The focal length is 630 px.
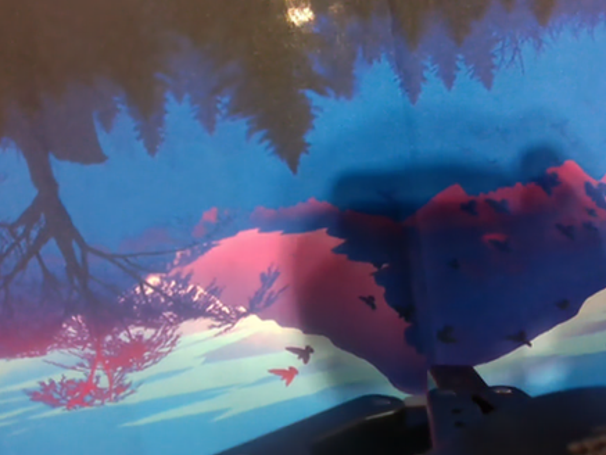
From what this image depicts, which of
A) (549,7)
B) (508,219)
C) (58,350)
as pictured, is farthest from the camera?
(58,350)

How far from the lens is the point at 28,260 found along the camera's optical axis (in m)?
0.429

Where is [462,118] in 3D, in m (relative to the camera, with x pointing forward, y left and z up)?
(0.399, -0.103, 0.070)

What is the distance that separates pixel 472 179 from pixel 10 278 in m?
0.313

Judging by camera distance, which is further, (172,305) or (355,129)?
(172,305)

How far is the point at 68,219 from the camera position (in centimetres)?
42.2

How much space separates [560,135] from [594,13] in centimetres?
7.7

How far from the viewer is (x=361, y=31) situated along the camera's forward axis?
38.9 centimetres

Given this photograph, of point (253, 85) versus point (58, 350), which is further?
point (58, 350)

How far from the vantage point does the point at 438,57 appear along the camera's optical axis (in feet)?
1.283

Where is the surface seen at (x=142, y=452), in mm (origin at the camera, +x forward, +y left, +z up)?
(461, 115, -162)

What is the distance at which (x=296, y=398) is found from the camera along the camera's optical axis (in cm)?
44.9

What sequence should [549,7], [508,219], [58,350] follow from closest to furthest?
[549,7], [508,219], [58,350]

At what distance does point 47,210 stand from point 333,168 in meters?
0.187

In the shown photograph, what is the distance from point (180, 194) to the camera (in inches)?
16.38

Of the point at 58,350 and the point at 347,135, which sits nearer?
the point at 347,135

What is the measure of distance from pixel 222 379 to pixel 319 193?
0.150 meters

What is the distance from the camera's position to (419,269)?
423 millimetres

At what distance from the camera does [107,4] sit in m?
0.390

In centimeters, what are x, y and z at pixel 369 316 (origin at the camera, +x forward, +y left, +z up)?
(43.2, -4.6, -6.2)

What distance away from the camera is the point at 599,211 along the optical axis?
16.19 inches

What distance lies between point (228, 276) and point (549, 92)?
243 mm

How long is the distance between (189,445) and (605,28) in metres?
0.399
